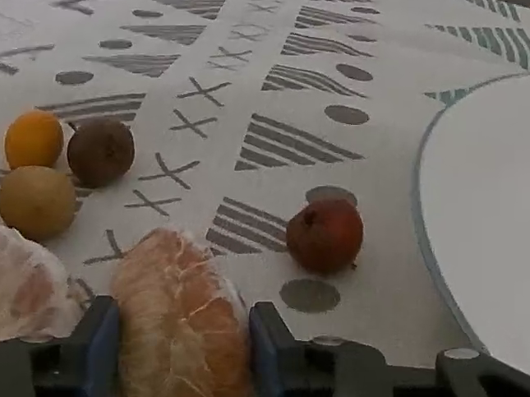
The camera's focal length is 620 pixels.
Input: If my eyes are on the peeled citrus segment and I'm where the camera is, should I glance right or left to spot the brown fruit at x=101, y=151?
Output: left
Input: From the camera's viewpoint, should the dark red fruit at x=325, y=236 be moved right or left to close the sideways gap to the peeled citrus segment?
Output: left
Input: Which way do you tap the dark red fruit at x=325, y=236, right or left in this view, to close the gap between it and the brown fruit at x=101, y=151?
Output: left
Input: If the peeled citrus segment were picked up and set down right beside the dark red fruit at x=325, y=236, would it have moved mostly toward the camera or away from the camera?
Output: away from the camera
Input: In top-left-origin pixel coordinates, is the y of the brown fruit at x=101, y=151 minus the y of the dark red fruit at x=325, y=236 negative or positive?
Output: negative
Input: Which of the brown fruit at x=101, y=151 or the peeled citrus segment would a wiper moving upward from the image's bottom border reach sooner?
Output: the peeled citrus segment
